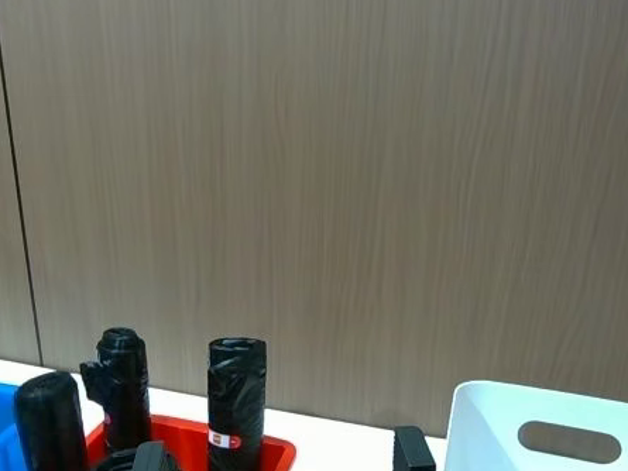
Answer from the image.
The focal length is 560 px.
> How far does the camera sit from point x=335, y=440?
about 587 millimeters
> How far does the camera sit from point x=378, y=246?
about 563 millimeters
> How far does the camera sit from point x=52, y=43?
about 599 millimeters
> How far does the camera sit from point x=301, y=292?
about 598 millimeters
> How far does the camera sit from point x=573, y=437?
about 566 millimeters
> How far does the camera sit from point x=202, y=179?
about 594 millimeters
